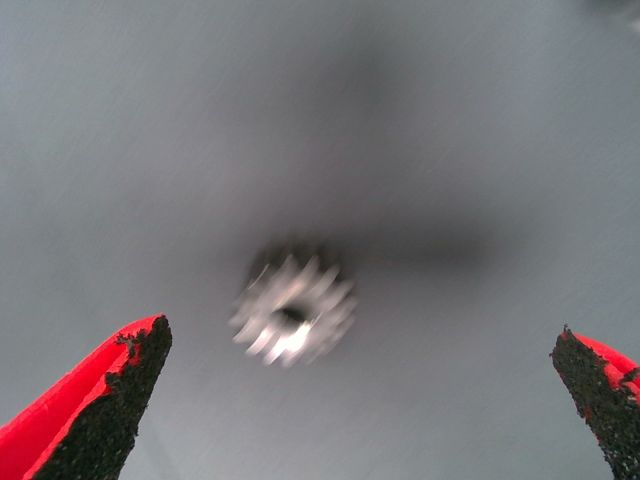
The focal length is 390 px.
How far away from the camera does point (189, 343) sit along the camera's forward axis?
175mm

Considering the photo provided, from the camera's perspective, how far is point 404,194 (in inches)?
5.89

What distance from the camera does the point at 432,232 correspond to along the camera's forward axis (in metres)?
0.158

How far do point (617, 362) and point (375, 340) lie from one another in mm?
110

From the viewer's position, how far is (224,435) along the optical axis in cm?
20.7

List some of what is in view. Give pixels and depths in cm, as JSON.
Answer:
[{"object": "gear", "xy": [292, 309], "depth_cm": 14.6}]

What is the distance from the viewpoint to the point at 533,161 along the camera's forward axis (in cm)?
14.9

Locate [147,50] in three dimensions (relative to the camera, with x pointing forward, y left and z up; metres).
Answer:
(0.125, 0.058, 0.063)

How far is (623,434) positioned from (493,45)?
11.8cm

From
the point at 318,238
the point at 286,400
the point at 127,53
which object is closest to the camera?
the point at 127,53

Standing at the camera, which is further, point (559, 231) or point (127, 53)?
point (559, 231)

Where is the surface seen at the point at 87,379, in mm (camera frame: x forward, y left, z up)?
(71, 44, -25)

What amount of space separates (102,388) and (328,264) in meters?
0.103

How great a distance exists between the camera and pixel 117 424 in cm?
7.2

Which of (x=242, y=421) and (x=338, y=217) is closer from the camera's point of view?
(x=338, y=217)

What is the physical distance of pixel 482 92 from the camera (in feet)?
0.448

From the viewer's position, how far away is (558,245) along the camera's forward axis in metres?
0.166

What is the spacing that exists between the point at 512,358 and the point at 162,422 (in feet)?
0.595
